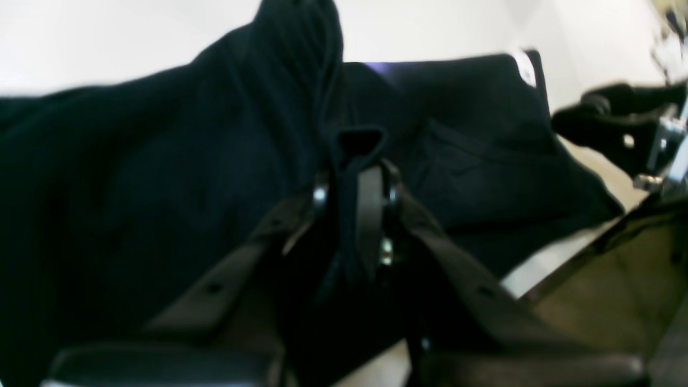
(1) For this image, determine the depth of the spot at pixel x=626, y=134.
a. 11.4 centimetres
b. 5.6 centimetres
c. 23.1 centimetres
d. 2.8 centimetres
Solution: c
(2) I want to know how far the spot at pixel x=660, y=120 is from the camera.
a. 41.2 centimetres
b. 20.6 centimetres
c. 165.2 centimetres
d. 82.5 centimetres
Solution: b
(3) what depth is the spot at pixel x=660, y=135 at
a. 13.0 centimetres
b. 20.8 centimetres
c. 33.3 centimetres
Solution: b
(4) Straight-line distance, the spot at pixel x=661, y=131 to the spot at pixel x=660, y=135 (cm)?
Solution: 0.3 centimetres
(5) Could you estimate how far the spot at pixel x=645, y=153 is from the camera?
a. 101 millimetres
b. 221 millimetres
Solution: b
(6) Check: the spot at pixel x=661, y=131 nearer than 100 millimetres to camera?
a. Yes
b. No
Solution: b
